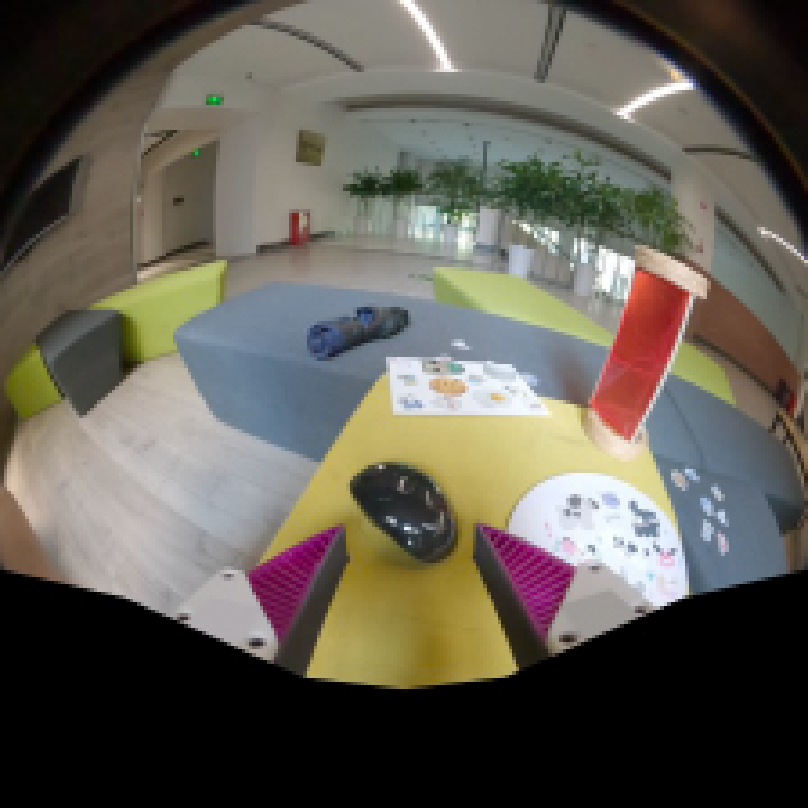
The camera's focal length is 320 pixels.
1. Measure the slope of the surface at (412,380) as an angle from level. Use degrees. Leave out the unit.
2
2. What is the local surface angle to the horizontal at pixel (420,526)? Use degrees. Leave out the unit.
26
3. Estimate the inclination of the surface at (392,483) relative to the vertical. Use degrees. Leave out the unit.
88
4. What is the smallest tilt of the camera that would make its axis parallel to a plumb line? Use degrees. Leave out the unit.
55
